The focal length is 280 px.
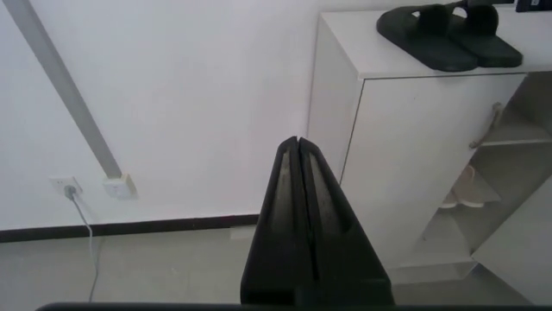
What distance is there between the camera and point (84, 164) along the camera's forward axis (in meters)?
0.737

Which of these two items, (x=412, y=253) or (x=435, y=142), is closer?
(x=435, y=142)

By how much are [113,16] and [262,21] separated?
282 millimetres

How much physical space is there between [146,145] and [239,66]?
1.062ft

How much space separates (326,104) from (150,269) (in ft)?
2.471

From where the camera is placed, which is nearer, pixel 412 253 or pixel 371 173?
pixel 371 173

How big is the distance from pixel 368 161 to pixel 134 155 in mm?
593

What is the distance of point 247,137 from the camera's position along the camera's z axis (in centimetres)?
73.2

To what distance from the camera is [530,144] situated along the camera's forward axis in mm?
605

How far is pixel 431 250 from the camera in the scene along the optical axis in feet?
2.656

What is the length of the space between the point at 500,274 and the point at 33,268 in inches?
53.98

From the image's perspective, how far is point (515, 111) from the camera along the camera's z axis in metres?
0.641

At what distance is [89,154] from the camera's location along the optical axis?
2.339ft

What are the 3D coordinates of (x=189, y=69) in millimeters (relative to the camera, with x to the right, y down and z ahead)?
(-183, -193, 601)

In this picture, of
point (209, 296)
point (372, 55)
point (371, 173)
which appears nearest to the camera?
point (372, 55)

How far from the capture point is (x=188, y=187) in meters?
0.833

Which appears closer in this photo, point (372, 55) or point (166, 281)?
point (372, 55)

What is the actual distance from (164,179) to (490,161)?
2.884 ft

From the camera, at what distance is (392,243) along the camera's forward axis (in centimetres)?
67.1

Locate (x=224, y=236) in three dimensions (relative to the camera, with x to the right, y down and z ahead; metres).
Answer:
(-0.170, 0.264, 0.957)

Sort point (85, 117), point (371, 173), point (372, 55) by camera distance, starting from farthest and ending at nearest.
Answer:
point (85, 117) > point (371, 173) > point (372, 55)

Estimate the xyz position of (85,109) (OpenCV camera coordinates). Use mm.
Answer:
(-431, -114, 634)

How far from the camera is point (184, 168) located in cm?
77.9
